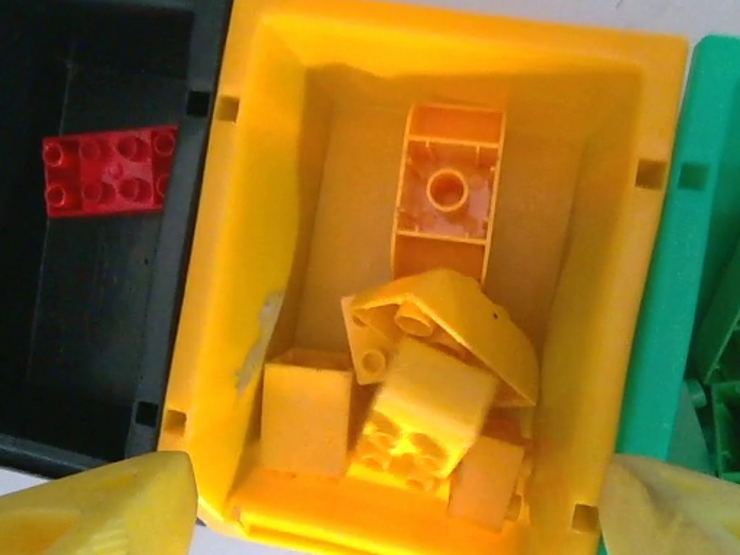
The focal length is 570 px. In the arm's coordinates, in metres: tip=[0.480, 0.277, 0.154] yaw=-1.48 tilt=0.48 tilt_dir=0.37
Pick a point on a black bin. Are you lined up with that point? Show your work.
Black bin: at (54, 312)
Where the gripper would land: (436, 379)
Offset right in the picture ≈ -0.172 m
Offset up in the picture ≈ 0.016 m
Picture right, in the arm's axes = (cos(yaw), sin(yaw)) = (cos(-1.48), sin(-1.48)) = (0.091, -0.996)
Picture up, in the arm's axes = (-sin(yaw), cos(yaw)) = (0.996, 0.091)
Move = offset right × picture right + offset up × picture up = -0.172 × (0.091, -0.996) + 0.016 × (0.996, 0.091) = (0.000, 0.173) m
Goal = tip + move = (0.480, 0.277) + (0.000, 0.173) = (0.480, 0.450) m
Distance to move = √(0.000² + 0.173²) = 0.173 m
Lined up (within 0.02 m)? 0.173 ≥ 0.02, so no
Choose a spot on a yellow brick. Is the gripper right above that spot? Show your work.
Yellow brick: at (309, 384)
Where the gripper would land: (436, 379)
Offset right in the picture ≈ -0.045 m
Offset up in the picture ≈ -0.004 m
Picture right, in the arm's axes = (cos(yaw), sin(yaw)) = (cos(-1.48), sin(-1.48)) = (0.091, -0.996)
Picture up, in the arm's axes = (-sin(yaw), cos(yaw)) = (0.996, 0.091)
Move = offset right × picture right + offset up × picture up = -0.045 × (0.091, -0.996) + (-0.004) × (0.996, 0.091) = (-0.008, 0.044) m
Goal = tip + move = (0.480, 0.277) + (-0.008, 0.044) = (0.472, 0.321) m
Distance to move = √((-0.008)² + 0.044²) = 0.045 m
Lined up (within 0.02 m)? 0.045 ≥ 0.02, so no
